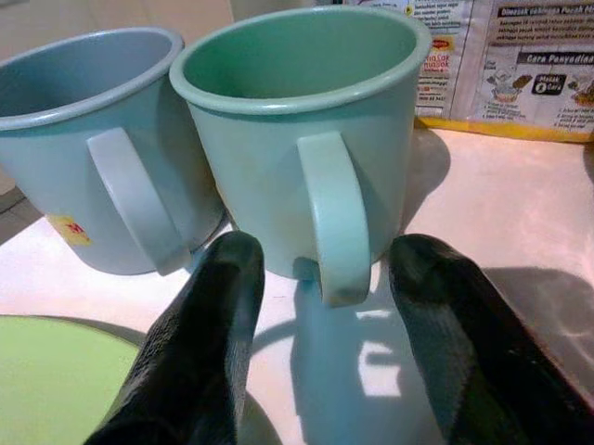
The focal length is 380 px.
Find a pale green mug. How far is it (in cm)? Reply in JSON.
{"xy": [297, 139], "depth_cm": 9.8}
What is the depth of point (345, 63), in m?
0.153
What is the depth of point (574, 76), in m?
0.166
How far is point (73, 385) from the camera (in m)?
0.121
